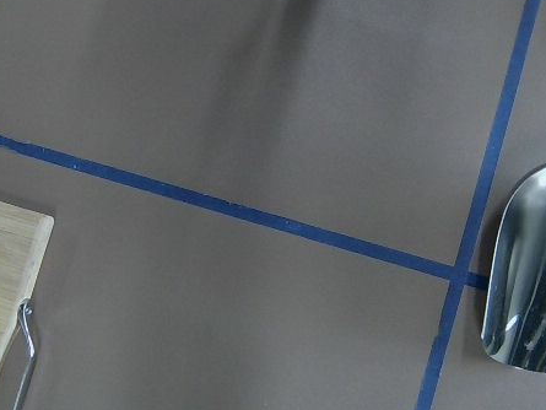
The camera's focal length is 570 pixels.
Q: please estimate depth for the spot at (81, 16)
Roughly is fine.
A: approximately 0.42m
Q: Give the depth of the spot at (389, 53) relative to the camera. Roughly is fine.
A: approximately 0.42m
Q: How far into the scene is the spot at (474, 106), counting from the camera? Roughly is fine.
A: approximately 0.42m
